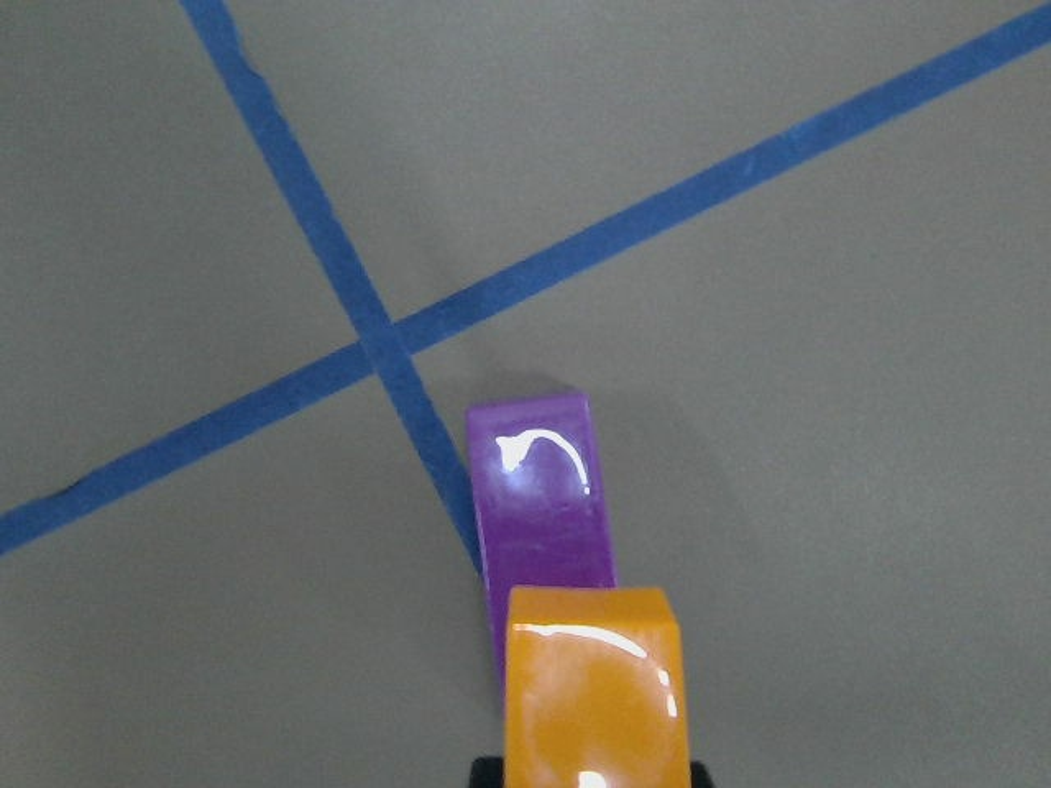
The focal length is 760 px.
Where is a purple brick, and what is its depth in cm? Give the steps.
Pixel: (534, 491)
Endpoints: (479, 536), (607, 518)
Size in pixels = sqrt((607 - 479)^2 + (536 - 518)^2) = 129 px
Real size ≈ 3.2 cm
Distance = focal length * real size / size in pixels = 760 * 3.2 / 129 = 18.9 cm
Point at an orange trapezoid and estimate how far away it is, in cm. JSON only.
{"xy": [592, 690], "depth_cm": 13.6}
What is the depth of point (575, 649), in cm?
13.8
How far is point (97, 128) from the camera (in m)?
0.203
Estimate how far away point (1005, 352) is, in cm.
21.3
